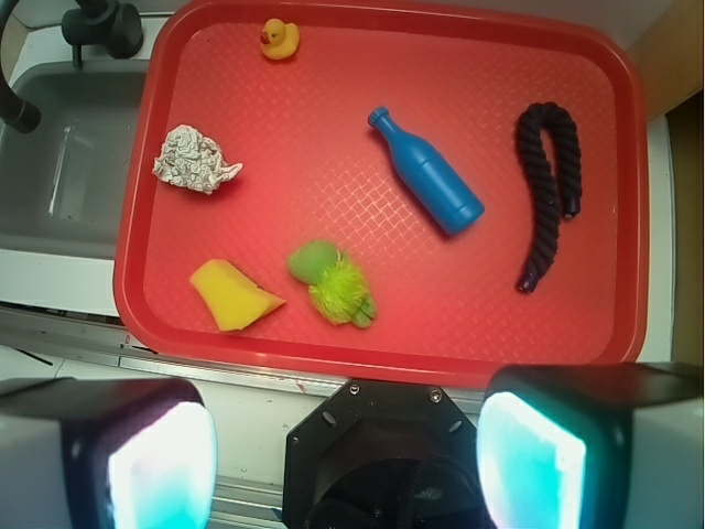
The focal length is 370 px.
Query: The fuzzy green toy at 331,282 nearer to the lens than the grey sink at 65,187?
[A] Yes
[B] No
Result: [A] Yes
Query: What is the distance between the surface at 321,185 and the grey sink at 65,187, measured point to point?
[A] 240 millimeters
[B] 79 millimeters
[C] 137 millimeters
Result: [A] 240 millimeters
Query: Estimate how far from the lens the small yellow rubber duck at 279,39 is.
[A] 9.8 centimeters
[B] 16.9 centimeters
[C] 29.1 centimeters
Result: [C] 29.1 centimeters
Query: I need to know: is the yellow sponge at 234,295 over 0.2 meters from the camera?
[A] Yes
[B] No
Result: [A] Yes
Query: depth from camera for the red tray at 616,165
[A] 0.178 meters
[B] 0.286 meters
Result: [B] 0.286 meters
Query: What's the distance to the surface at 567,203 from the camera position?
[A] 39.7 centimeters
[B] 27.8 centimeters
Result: [B] 27.8 centimeters
